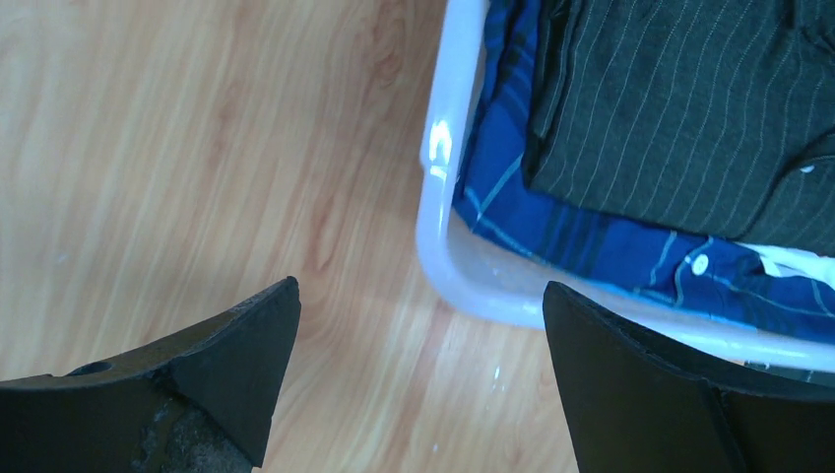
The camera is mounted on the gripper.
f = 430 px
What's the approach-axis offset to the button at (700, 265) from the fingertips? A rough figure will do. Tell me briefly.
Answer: Approx. 64mm.
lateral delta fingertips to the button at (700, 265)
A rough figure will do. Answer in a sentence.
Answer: I'd say 162mm right.
